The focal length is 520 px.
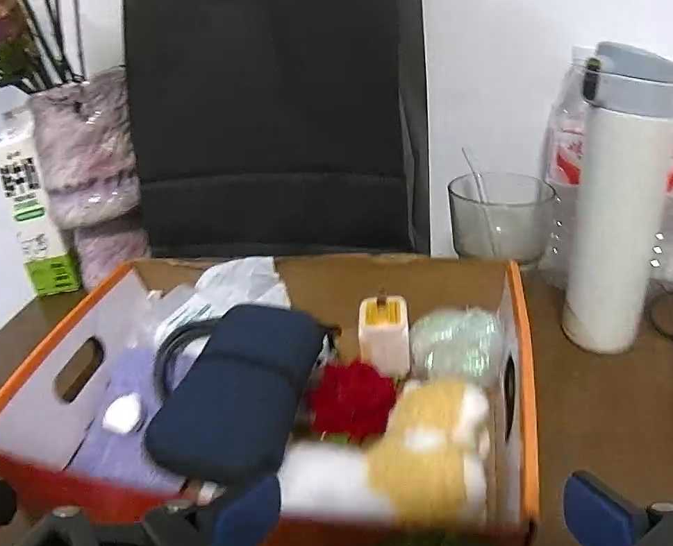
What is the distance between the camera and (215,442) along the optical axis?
0.745ft

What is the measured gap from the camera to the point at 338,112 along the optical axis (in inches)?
14.57

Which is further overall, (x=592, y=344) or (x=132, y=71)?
(x=132, y=71)

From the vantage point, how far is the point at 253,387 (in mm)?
259

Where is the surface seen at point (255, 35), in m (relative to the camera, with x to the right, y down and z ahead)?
(-0.068, -0.184, 0.366)

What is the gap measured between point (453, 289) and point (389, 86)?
6.06 inches

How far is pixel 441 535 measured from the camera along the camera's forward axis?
0.578 ft

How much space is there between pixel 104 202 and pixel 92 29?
21.7cm

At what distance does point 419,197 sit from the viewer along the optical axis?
1.390 feet

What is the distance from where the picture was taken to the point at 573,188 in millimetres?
390

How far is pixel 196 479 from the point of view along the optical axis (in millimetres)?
221

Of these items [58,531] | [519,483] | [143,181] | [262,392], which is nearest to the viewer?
[58,531]

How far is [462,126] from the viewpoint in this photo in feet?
1.486

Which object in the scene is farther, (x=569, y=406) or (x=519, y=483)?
(x=569, y=406)

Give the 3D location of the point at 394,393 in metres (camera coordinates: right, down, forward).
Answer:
(0.036, 0.075, 0.316)

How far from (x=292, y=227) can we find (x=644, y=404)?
0.302 m

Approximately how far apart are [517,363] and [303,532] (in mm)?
147
